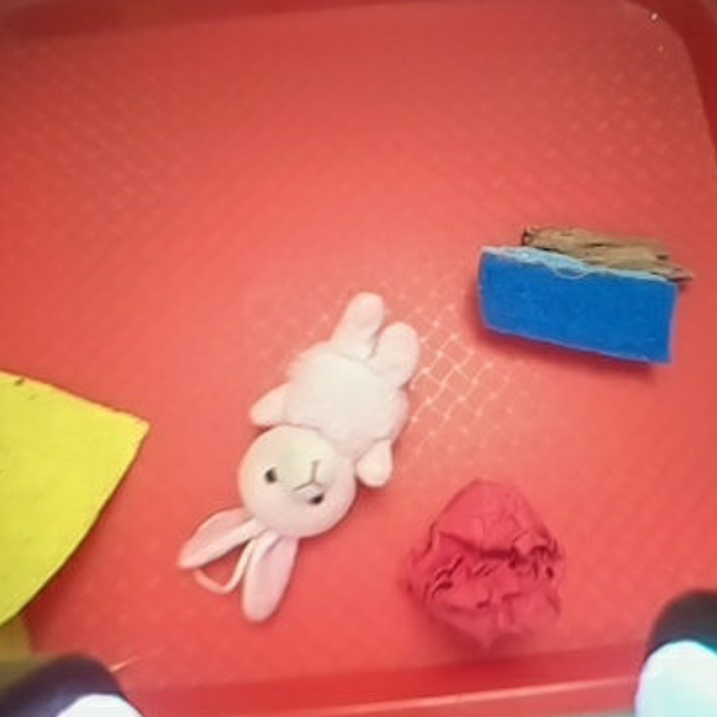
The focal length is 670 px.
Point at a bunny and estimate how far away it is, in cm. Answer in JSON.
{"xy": [334, 421], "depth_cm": 20.8}
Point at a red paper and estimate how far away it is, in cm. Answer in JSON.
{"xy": [485, 572], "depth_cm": 20.1}
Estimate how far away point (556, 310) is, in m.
0.227
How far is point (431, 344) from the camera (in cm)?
24.5
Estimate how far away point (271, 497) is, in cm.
20.4
